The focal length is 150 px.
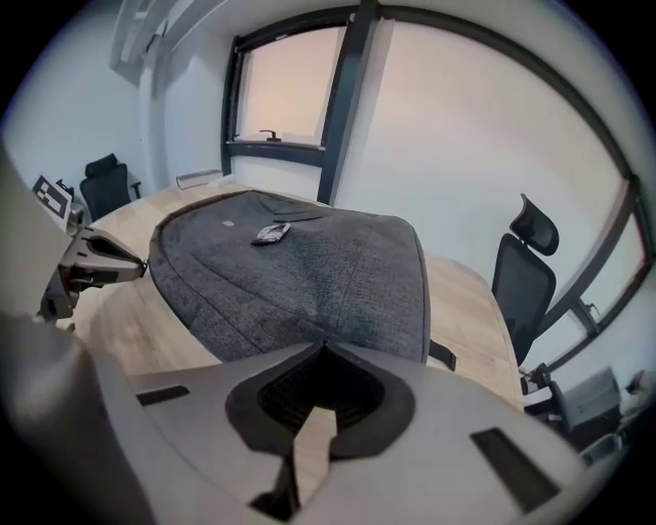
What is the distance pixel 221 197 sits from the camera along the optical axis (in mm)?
295

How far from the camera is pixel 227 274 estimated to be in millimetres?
173

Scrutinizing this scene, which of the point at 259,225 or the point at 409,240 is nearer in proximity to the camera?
the point at 409,240

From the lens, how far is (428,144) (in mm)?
481

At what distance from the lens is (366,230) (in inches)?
7.41

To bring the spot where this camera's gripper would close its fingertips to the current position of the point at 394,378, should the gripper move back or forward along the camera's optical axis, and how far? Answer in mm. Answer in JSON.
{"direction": "back", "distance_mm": 46}

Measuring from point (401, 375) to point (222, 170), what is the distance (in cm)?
144.7

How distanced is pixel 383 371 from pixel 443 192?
786 mm

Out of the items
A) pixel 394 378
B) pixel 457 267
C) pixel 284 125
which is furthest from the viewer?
pixel 284 125

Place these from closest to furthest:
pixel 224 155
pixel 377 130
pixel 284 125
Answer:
1. pixel 377 130
2. pixel 284 125
3. pixel 224 155

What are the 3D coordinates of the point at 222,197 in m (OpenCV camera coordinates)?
(-0.237, -0.155, 0.297)

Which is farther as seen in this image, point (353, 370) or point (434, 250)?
point (434, 250)

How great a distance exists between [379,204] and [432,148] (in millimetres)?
354

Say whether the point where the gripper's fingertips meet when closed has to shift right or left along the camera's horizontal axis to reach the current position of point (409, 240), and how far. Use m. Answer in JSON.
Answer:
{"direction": "right", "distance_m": 0.118}

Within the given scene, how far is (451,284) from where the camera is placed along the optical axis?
30.9 centimetres

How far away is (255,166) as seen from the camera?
2.897 feet

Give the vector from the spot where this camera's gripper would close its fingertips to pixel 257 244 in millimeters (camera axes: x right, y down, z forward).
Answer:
(-100, -85, 119)

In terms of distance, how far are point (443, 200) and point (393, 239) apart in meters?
0.64

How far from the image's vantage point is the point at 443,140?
44.5 centimetres

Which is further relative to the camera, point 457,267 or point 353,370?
point 457,267

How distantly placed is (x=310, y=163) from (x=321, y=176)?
0.11 meters

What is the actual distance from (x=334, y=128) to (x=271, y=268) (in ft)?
2.34

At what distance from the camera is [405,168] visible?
0.58 m

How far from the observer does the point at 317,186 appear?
2.560 ft

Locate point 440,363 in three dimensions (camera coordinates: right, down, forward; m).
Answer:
(0.155, 0.134, 0.163)

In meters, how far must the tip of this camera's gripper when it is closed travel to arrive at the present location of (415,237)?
0.20

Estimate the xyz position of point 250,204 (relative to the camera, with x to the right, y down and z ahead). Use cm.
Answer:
(-17.9, -14.3, 32.8)
